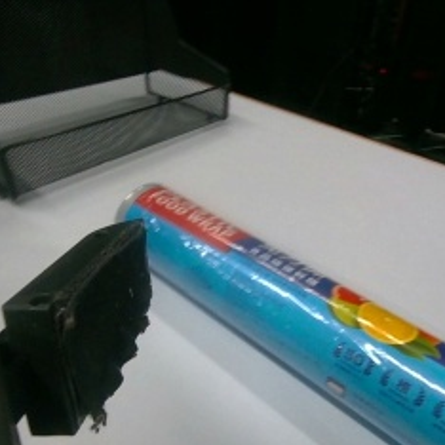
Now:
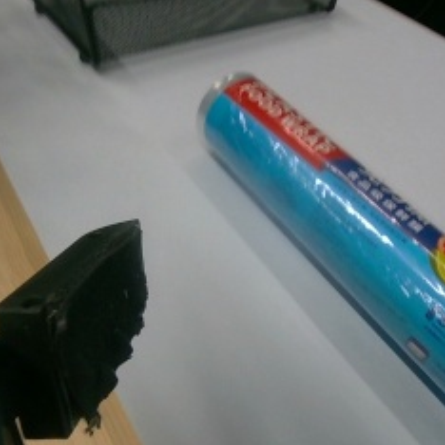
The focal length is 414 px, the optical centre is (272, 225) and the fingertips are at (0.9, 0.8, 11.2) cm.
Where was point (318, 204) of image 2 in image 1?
[229, 281]
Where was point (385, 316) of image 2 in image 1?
[304, 365]
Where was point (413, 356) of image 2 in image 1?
[334, 394]
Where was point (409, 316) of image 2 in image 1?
[322, 359]
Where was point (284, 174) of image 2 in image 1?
[196, 261]
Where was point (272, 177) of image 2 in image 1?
[188, 267]
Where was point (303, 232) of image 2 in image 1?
[223, 310]
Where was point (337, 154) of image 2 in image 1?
[239, 236]
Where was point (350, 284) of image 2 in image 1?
[271, 345]
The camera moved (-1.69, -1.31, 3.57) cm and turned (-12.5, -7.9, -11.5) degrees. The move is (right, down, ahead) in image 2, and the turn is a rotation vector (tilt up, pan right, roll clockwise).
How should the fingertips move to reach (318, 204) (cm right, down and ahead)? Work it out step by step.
Same point in image 1: (229, 281)
Lens distortion: small
Without the rotation = (229, 281) rotated by (12.5, 7.9, 11.5) degrees = (285, 187)
Disparity in x = 285 − 318 = -33 px
Pixels from centre = 285 − 272 = 13 px
Depth = (focal length × move right − pixels from centre × move ahead) / disparity = (414 × (-1.69) − 13 × 3.57) / (-33) = (-699.66 − 46.41) / (-33) = -746.07 / (-33) = 22.6 cm
Right of the camera = (x − centre x) × depth / focal length = (318 − 272) × 22.6 / 414 = 2.5 cm
Down from the camera = (y − centre y) × depth / focal length = (204 − 225) × 22.6 / 414 = -1.1 cm
Offset = (right, down, depth) − fingertips = (2.5, -1.1, 22.6) − (0.9, 0.8, 11.2) = (1.6, -1.9, 11.4) cm
Would the fingertips close on that exact spot? no
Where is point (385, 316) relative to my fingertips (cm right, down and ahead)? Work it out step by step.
Same point in image 1: (304, 365)
Lens distortion: small
Without the rotation = (304, 365) rotated by (12.5, 7.9, 11.5) degrees = (340, 281)
Disparity in x = 340 − 385 = -45 px
Pixels from centre = 340 − 272 = 68 px
Depth = (focal length × move right − pixels from centre × move ahead) / disparity = (414 × (-1.69) − 68 × 3.57) / (-45) = (-699.66 − 242.76) / (-45) = -942.42 / (-45) = 20.9 cm
Right of the camera = (x − centre x) × depth / focal length = (385 − 272) × 20.9 / 414 = 5.7 cm
Down from the camera = (y − centre y) × depth / focal length = (316 − 225) × 20.9 / 414 = 4.6 cm
Offset = (right, down, depth) − fingertips = (5.7, 4.6, 20.9) − (0.9, 0.8, 11.2) = (4.8, 3.8, 9.7) cm
Would the fingertips close on that exact spot? no
